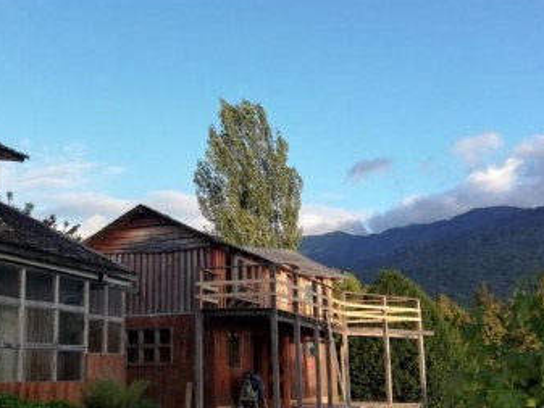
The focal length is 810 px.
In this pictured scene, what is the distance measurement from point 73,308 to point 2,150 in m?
3.85

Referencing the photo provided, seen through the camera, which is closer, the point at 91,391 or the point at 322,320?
the point at 91,391

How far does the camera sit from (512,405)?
4.32 meters

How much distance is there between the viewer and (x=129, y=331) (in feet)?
89.2

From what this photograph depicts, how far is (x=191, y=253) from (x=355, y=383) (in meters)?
10.7

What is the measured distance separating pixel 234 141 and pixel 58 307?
29154mm

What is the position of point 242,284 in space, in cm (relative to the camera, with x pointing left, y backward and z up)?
(92, -2528, -253)

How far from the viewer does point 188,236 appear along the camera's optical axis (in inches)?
1076

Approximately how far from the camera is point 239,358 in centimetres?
2853

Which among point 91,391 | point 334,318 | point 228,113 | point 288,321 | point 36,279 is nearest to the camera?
point 91,391

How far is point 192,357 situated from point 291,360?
23.9 feet

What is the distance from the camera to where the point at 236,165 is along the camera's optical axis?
1767 inches

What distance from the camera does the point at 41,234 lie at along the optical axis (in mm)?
18054

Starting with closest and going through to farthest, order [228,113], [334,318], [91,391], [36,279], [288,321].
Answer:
[91,391] < [36,279] < [288,321] < [334,318] < [228,113]

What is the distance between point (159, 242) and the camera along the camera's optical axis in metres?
27.7

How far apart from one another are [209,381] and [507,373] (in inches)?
877

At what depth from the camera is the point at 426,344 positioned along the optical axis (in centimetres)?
3349

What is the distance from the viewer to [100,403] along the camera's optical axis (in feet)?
45.4

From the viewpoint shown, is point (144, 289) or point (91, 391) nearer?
point (91, 391)

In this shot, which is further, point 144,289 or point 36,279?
point 144,289

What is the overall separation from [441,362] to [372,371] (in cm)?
292

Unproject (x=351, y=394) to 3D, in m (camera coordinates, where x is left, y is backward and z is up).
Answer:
(-3.24, -33.96, -7.91)

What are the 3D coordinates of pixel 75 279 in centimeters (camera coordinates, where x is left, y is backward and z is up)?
(445, -1792, -172)
